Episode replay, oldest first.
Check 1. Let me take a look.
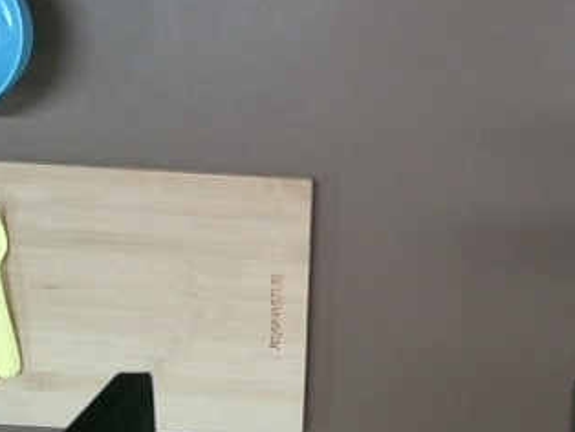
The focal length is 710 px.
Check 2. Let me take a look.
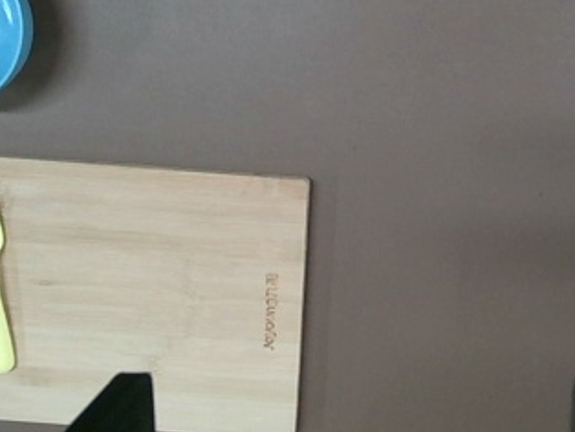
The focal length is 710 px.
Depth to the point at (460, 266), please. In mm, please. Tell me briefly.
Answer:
Around 615 millimetres.
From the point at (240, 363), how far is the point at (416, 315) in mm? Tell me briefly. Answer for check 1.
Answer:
Looks like 160 millimetres.
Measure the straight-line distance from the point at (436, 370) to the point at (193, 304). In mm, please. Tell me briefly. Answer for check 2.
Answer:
Roughly 223 millimetres in a straight line.
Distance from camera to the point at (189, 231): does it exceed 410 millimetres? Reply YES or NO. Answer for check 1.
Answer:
YES
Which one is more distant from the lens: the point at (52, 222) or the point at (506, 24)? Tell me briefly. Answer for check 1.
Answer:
the point at (52, 222)
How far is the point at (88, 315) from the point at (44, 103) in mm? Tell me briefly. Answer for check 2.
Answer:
188 millimetres
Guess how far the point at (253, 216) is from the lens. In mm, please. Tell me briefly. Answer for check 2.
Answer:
Looks like 621 millimetres.
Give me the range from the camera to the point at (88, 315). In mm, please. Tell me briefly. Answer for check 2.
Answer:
The point at (88, 315) sits about 666 millimetres away.
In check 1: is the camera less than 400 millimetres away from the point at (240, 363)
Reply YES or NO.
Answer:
NO
